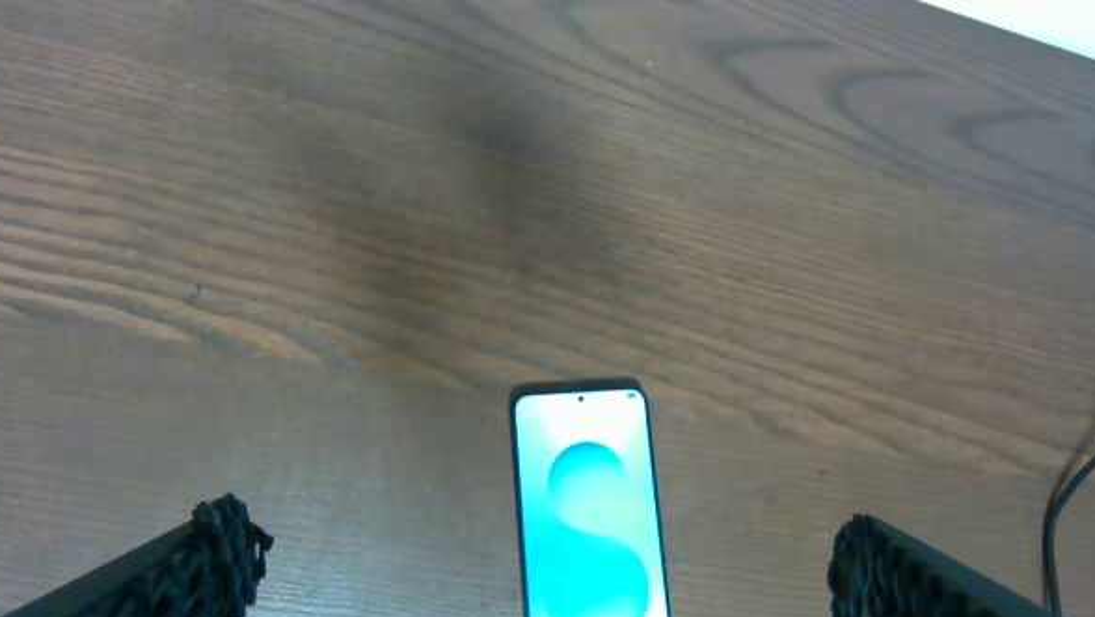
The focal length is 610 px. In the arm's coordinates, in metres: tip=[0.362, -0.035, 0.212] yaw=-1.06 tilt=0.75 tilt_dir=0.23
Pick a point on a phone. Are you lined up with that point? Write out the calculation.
Phone: at (587, 500)
Going straight down, the gripper lands at: (432, 510)
Offset right in the picture ≈ 0.078 m
Offset up in the picture ≈ 0.006 m
Picture right, in the arm's axes = (cos(yaw), sin(yaw)) = (cos(-1.06), sin(-1.06)) = (0.489, -0.872)
Picture up, in the arm's axes = (-sin(yaw), cos(yaw)) = (0.872, 0.489)
Move = offset right × picture right + offset up × picture up = 0.078 × (0.489, -0.872) + 0.006 × (0.872, 0.489) = (0.043, -0.065) m
Goal = tip + move = (0.362, -0.035) + (0.043, -0.065) = (0.405, -0.100) m
Distance to move = √(0.043² + (-0.065)²) = 0.078 m
Lined up (within 0.02 m)? 0.078 ≥ 0.02, so no
